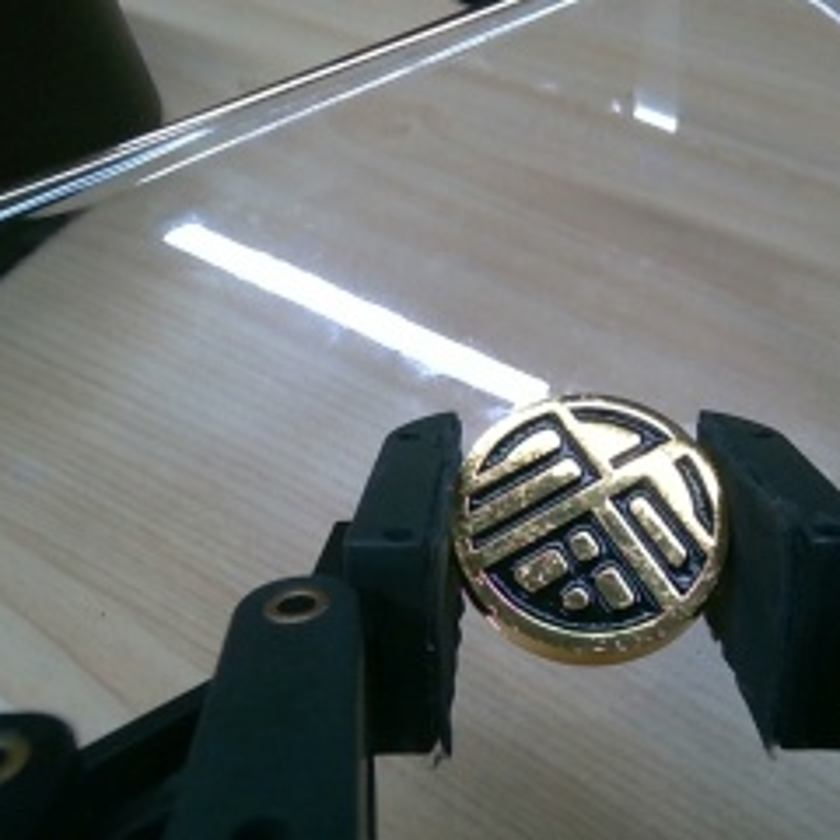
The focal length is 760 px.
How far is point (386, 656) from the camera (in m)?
0.071
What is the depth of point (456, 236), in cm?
21.8
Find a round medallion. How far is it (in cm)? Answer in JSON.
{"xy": [589, 516], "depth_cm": 8.0}
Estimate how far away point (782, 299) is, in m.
0.205
